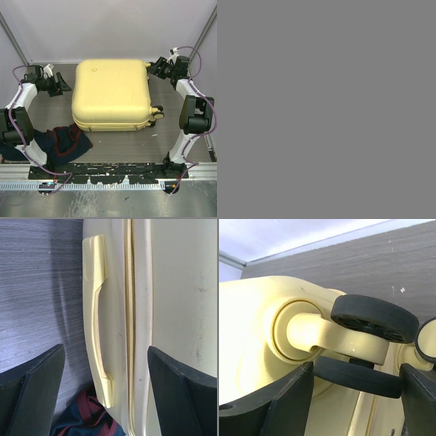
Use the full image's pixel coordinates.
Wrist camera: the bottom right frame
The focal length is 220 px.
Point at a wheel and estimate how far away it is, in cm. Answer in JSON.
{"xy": [373, 319], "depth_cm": 10.4}
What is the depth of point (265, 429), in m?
0.07
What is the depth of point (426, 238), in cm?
32.2
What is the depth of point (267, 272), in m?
0.68
